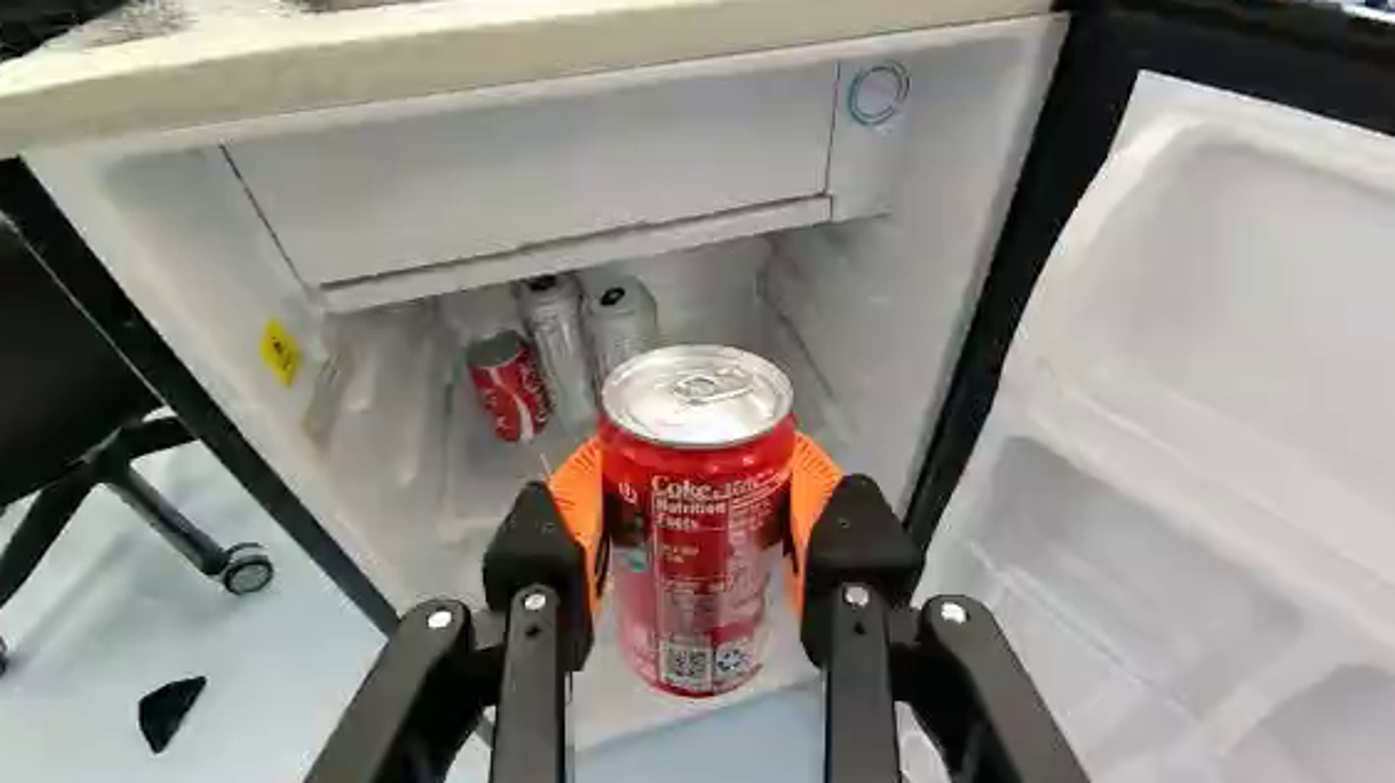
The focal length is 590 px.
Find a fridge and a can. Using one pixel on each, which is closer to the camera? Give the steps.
Fridge: pixel (1088, 241), depth ≈ 24.8 cm
Can: pixel (699, 427), depth ≈ 15.8 cm
Depths: 15.8 < 24.8
Closer: can
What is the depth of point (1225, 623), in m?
0.267
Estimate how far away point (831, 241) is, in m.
0.523
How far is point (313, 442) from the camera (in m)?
0.340
